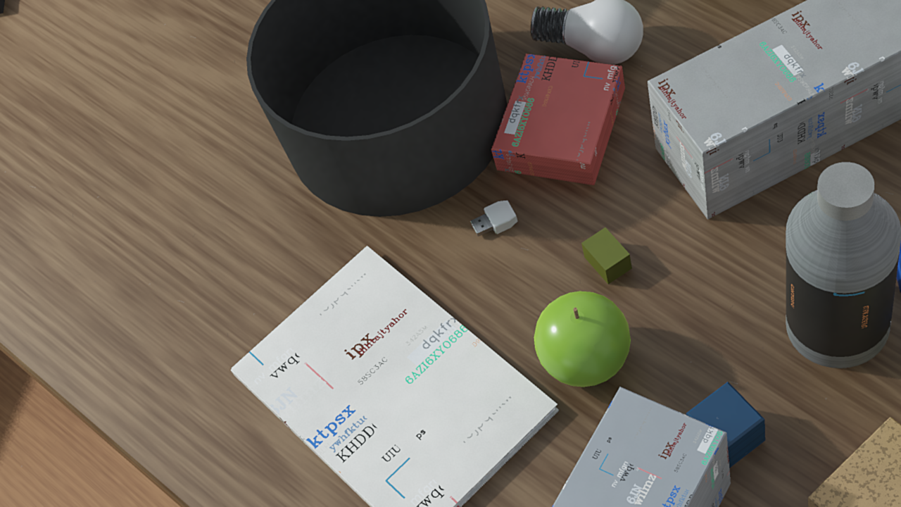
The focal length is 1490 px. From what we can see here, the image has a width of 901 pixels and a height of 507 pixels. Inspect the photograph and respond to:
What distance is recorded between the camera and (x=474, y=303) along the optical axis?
1.003 meters

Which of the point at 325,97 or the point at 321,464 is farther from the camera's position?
the point at 325,97

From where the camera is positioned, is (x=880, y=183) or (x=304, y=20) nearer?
(x=880, y=183)

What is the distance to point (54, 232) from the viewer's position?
110.3 centimetres

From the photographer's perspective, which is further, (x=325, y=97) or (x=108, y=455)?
(x=108, y=455)

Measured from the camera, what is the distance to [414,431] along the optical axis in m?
0.950

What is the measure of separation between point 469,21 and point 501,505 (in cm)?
36.0

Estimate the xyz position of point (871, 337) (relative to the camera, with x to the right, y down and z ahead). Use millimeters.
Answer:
(254, 51, 902)

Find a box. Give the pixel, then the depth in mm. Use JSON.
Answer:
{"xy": [559, 119], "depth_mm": 1037}

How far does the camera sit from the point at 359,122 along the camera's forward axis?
43.25 inches

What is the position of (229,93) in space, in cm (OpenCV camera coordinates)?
(-16.9, -12.2, 114.3)

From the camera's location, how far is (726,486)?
0.892m

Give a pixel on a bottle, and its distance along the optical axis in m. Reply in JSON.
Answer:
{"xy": [841, 269], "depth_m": 0.836}

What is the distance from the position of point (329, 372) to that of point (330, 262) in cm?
9.2

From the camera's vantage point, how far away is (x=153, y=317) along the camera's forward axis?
1.046 m

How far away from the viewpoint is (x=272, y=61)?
3.513 feet

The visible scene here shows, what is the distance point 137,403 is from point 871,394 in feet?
1.573

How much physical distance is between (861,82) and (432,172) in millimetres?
288

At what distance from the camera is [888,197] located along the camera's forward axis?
3.235 ft
